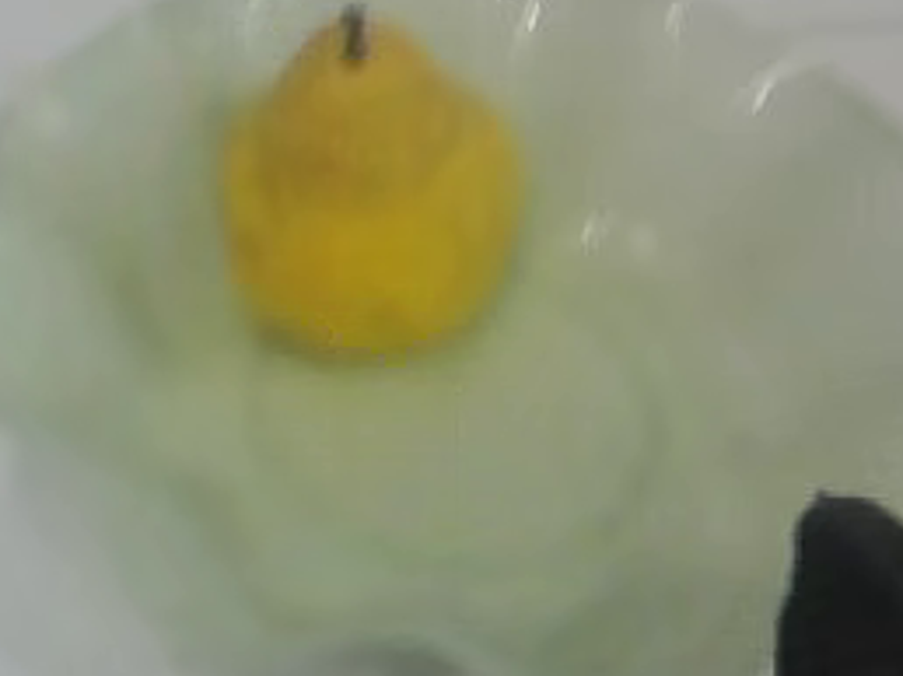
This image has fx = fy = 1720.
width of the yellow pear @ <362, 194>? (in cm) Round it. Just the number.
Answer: 7
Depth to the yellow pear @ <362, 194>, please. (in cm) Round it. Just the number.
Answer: 36
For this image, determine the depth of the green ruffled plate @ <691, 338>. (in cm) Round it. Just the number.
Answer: 42
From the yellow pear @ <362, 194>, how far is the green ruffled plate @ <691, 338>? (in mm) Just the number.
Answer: 108
